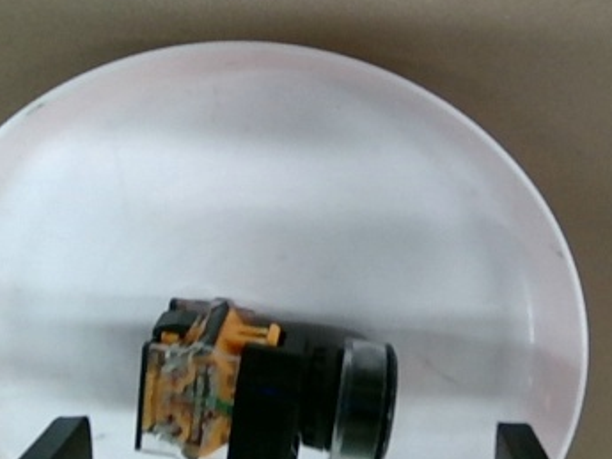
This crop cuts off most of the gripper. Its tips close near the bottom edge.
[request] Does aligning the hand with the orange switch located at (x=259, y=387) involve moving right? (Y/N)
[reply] N
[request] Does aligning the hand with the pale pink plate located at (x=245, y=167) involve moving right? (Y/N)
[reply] N
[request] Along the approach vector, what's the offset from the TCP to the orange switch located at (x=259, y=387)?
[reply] Approx. 0.6 inches
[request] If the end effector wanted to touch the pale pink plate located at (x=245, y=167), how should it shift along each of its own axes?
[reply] Left 0.6 inches, up 2.5 inches, forward 1.2 inches
